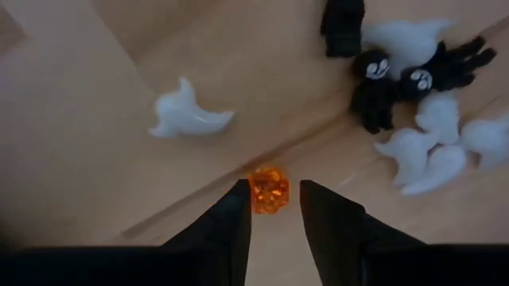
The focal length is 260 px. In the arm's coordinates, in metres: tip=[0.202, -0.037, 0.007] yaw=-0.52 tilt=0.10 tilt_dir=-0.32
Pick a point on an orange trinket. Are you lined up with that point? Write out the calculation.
Orange trinket: pixel (270, 189)
Going straight down, the gripper lands at: (275, 178)
Error right in the picture ~ -0.003 m
Error up in the picture ~ -0.005 m
Picture right, in the arm's axes = (cos(yaw), sin(yaw)) = (cos(-0.52), sin(-0.52)) = (0.868, -0.497)
Picture up, in the arm's axes = (-sin(yaw), cos(yaw)) = (0.497, 0.868)
Move = error right * picture right + error up * picture up = -0.003 * (0.868, -0.497) + (-0.005) * (0.497, 0.868) = (-0.005, -0.003) m
New position = tip + move = (0.202, -0.037) + (-0.005, -0.003) = (0.197, -0.040) m
Distance to move = sqrt((-0.005)**2 + (-0.003)**2) = 0.006 m
Lined up (within 0.02 m)? 0.006 < 0.02, so yes
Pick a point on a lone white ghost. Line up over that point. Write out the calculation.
Lone white ghost: pixel (188, 116)
Going straight down, the gripper lands at: (275, 178)
Error right in the picture ~ -0.037 m
Error up in the picture ~ 0.029 m
Picture right, in the arm's axes = (cos(yaw), sin(yaw)) = (cos(-0.52), sin(-0.52)) = (0.868, -0.497)
Picture up, in the arm's axes = (-sin(yaw), cos(yaw)) = (0.497, 0.868)
Move = error right * picture right + error up * picture up = -0.037 * (0.868, -0.497) + 0.029 * (0.497, 0.868) = (-0.018, 0.044) m
New position = tip + move = (0.202, -0.037) + (-0.018, 0.044) = (0.184, 0.007) m
Distance to move = sqrt((-0.018)**2 + 0.044**2) = 0.048 m
Lined up to begin with (within 0.02 m)? 0.048 >= 0.02, so no
